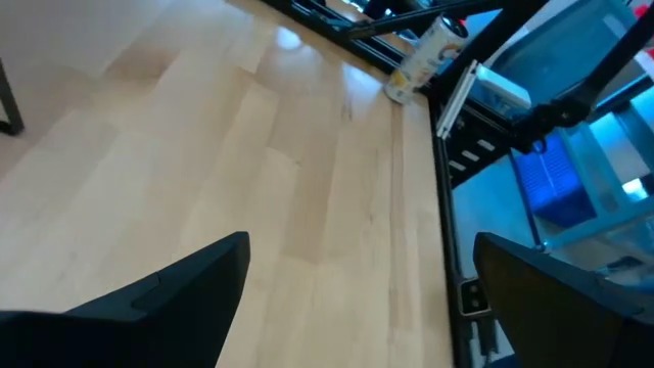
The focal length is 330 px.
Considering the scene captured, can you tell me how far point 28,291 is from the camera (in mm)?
235

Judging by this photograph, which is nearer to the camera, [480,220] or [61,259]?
[61,259]

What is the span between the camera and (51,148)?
11.41 inches

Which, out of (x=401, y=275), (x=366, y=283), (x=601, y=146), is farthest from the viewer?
(x=601, y=146)

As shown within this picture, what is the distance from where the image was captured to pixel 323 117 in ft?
1.604

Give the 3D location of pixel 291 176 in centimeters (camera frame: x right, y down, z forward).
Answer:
(-4.6, -1.4, 40.3)

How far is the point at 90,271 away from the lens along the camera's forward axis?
0.259 m

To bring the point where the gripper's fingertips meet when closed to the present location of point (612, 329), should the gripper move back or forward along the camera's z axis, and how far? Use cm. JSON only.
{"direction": "back", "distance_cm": 5.0}

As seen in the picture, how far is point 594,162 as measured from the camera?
228.3 cm

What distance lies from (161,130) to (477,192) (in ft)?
6.995

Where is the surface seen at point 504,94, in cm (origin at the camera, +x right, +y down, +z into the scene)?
(62.3, -33.2, 117.3)

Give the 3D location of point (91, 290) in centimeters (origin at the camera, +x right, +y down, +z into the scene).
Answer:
(-18.4, 8.0, 25.3)

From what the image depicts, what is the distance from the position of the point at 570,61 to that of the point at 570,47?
0.294ft

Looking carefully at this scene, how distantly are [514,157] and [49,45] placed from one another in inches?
115.49

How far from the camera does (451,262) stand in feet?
1.492

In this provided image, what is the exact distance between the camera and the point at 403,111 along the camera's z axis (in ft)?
1.980

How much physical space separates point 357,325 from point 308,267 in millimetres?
79

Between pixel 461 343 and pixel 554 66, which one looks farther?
pixel 554 66

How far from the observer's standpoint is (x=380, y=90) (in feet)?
1.978

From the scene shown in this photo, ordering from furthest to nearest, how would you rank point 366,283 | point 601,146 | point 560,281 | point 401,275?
point 601,146 > point 401,275 > point 366,283 > point 560,281

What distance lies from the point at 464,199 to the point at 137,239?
79.23 inches

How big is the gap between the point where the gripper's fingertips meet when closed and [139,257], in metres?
0.246

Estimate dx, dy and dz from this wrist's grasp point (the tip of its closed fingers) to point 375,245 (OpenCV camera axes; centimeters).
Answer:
(4.7, 5.3, 30.2)

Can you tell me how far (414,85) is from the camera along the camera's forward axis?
573 millimetres

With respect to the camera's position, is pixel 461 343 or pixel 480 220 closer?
pixel 461 343

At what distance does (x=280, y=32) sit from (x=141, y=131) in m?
0.309

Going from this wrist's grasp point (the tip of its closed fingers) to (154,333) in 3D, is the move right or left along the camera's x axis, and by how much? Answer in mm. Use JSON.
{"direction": "left", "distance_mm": 42}
